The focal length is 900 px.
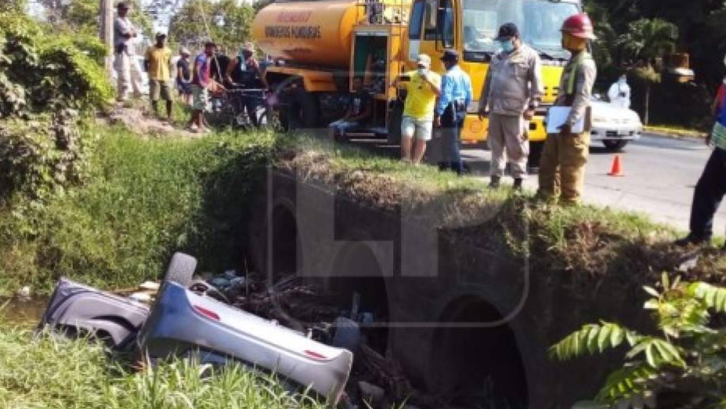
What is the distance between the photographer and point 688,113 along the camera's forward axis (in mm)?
29699

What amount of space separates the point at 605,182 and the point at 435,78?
11.7 ft

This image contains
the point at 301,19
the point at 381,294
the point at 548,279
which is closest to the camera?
the point at 548,279

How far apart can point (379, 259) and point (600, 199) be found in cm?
303

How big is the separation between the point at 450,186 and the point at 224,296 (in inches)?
144

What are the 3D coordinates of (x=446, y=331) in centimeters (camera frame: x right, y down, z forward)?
(83, 126, 888)

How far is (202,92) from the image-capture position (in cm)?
1633

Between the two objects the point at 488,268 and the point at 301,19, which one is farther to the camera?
the point at 301,19

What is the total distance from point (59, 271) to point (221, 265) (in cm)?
224

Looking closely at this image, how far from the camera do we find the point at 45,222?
39.5 feet

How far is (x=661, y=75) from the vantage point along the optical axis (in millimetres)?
29616

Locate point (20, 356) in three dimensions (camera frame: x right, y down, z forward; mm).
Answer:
(-2514, 1120, 6714)

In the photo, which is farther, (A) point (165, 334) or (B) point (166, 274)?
(B) point (166, 274)

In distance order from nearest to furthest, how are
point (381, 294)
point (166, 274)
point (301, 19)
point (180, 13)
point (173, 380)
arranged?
point (173, 380), point (166, 274), point (381, 294), point (301, 19), point (180, 13)

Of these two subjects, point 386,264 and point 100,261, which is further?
point 100,261

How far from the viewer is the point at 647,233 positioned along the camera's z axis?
647cm

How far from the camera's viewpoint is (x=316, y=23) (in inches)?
604

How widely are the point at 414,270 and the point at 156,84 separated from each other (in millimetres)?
8512

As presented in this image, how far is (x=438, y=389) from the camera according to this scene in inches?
352

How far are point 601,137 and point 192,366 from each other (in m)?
11.1

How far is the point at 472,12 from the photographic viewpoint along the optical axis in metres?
12.3

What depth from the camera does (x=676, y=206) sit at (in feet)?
35.8

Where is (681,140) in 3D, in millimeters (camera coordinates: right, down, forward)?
(8150, -1632, 22656)
